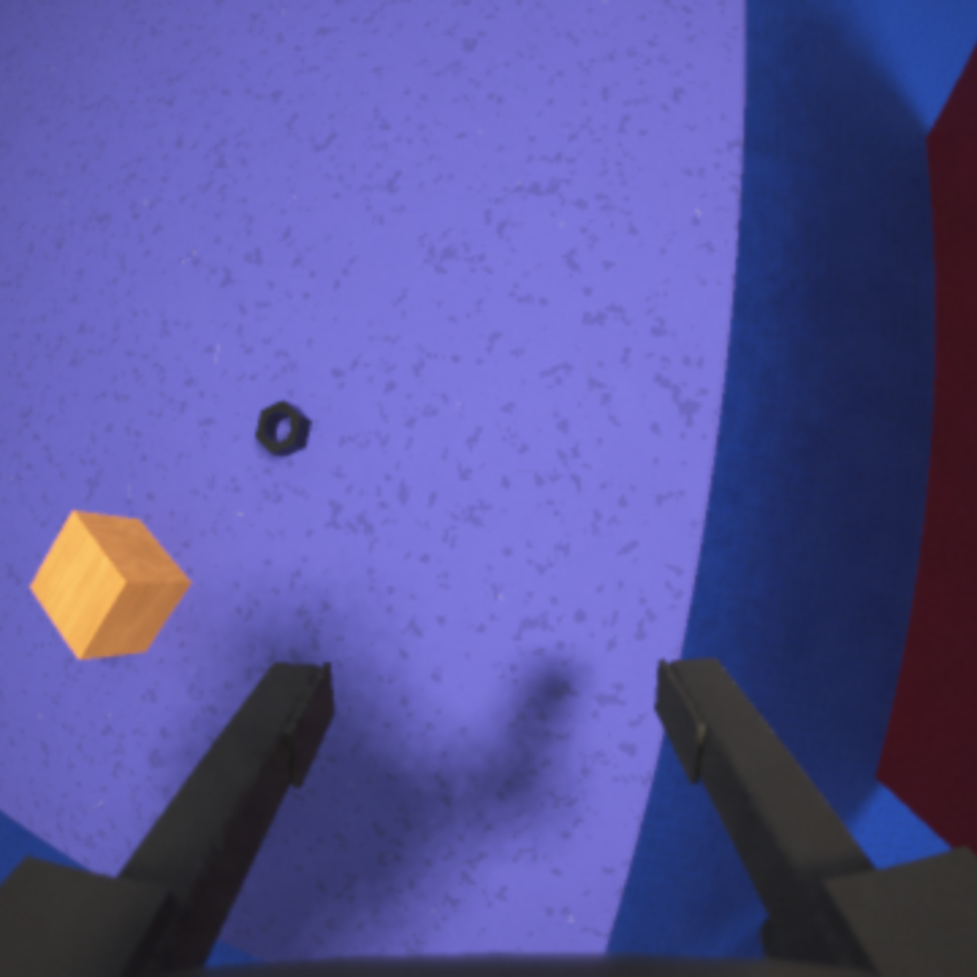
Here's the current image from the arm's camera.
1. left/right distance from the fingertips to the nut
Left 90 mm
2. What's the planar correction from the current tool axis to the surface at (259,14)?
Left 134 mm and up 288 mm
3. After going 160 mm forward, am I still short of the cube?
No
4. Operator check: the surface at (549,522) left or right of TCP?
Right
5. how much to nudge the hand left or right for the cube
Left 148 mm
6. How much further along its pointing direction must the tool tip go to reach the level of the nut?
130 mm
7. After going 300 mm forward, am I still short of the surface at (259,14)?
No
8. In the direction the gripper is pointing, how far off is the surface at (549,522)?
100 mm
